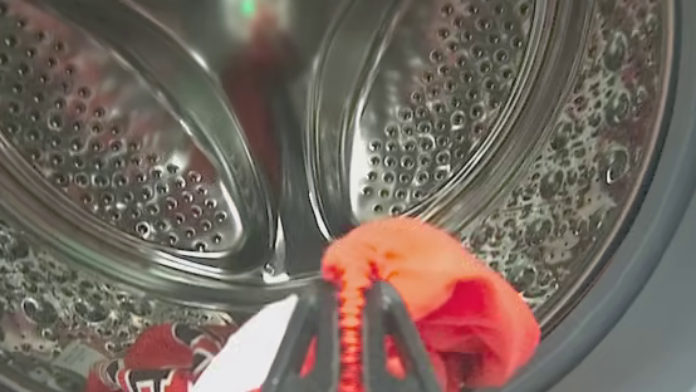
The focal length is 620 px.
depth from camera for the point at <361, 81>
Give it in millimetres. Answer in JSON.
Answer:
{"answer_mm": 422}
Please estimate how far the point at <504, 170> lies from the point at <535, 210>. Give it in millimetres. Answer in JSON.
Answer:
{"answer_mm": 55}
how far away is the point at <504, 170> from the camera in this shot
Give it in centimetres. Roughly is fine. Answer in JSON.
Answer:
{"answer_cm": 46}
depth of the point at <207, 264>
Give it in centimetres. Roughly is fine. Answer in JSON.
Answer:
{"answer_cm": 49}
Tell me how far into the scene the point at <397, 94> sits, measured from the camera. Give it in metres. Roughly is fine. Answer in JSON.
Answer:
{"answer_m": 0.43}
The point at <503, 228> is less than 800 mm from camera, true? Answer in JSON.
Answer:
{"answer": true}
